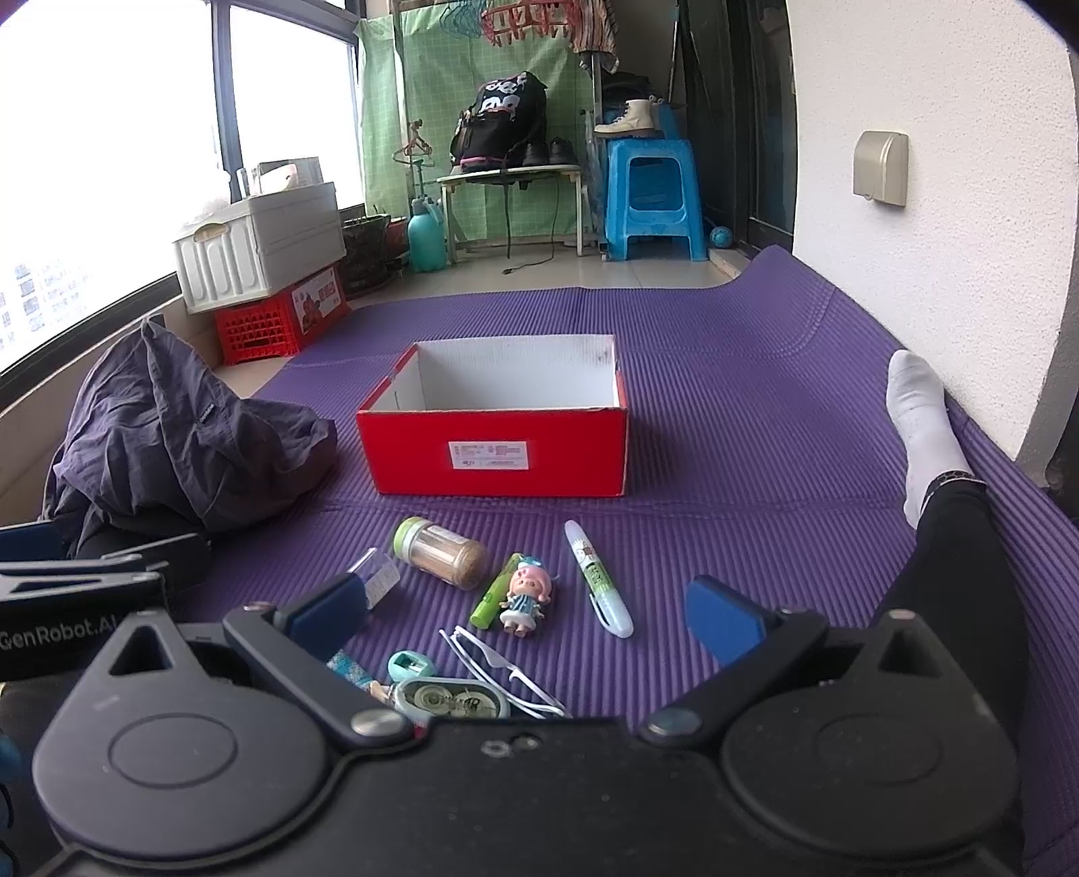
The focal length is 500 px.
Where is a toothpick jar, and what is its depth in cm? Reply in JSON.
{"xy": [442, 554], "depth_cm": 42.6}
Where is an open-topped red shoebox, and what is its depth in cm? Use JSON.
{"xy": [493, 453], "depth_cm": 51.0}
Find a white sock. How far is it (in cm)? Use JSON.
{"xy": [921, 426], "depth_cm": 40.4}
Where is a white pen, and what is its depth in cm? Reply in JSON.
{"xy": [597, 584], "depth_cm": 40.8}
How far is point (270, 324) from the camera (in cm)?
102.9
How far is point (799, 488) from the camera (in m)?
0.513
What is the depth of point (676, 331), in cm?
93.8
